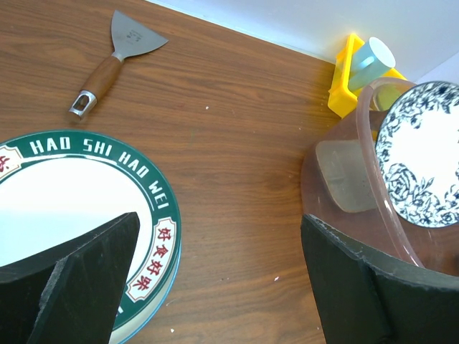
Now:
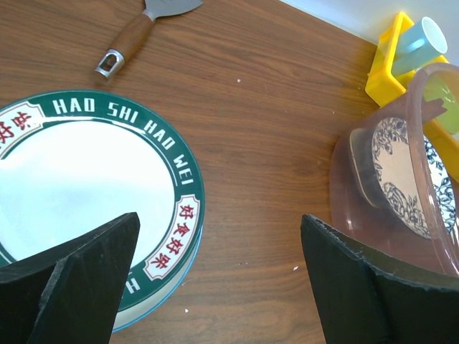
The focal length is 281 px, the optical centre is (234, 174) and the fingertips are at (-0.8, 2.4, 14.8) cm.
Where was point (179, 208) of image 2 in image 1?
[157, 231]
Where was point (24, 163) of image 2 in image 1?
[4, 202]
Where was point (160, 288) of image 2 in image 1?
[142, 309]
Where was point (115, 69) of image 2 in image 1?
[88, 108]
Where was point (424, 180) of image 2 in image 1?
[377, 185]
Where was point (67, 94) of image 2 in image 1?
[43, 135]
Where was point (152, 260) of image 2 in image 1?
[134, 283]
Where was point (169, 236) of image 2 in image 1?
[149, 259]
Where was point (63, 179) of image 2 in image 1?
[43, 213]
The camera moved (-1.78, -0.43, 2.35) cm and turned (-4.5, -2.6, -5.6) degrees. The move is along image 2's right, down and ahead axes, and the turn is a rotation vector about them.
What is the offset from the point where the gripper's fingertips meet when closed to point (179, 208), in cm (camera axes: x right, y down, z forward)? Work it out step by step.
Match in image 1: (157, 231)
Lens distortion: small
Without the rotation = (157, 231) rotated by (4.5, 2.6, 5.6) degrees = (167, 201)
Parallax in x = 167 - 179 = -12 px
Pixels from centre = 167 - 234 = -67 px
Depth = (focal length * move right - pixels from centre * move ahead) / parallax = (281 * (-1.78) - (-67) * 2.35) / (-12) = (-500.18 - (-157.45)) / (-12) = -342.73 / (-12) = 28.6 cm
Right of the camera = (x - centre x) * depth / focal length = (179 - 234) * 28.6 / 281 = -5.6 cm
Down from the camera = (y - centre y) * depth / focal length = (208 - 174) * 28.6 / 281 = 3.5 cm
Offset = (right, down, depth) - fingertips = (-5.6, 3.5, 28.6) - (-0.8, 2.4, 14.8) = (-4.8, 1.1, 13.8) cm
Is that point where the fingertips would close? no
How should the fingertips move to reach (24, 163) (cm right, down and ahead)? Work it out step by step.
Match in image 1: (4, 202)
Lens distortion: small
Without the rotation = (4, 202) rotated by (4.5, 2.6, 5.6) degrees = (24, 158)
Parallax in y = 158 - 163 = -5 px, too small to triangulate
Depth ~ 23.2 cm
Right of the camera ~ -17.6 cm
Down from the camera ~ -1.0 cm
Offset = (right, down, depth) - fingertips = (-17.6, -1.0, 23.2) - (-0.8, 2.4, 14.8) = (-16.8, -3.4, 8.4) cm
Is that point where the fingertips would close? no
